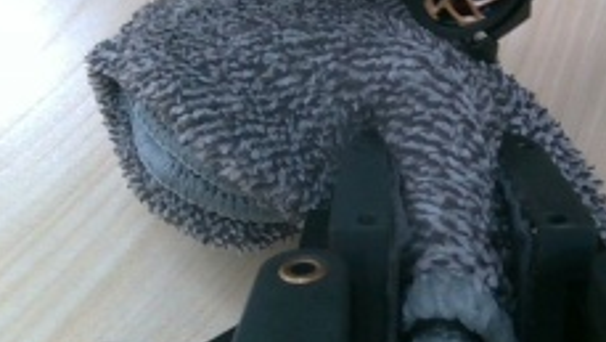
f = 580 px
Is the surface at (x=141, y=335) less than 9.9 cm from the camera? Nope.
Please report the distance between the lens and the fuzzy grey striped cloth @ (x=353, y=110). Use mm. 91
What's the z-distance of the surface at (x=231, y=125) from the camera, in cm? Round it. 9
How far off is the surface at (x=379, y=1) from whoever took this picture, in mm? 101
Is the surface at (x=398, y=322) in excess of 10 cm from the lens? Nope.
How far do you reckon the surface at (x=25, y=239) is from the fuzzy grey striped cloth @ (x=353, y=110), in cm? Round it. 12
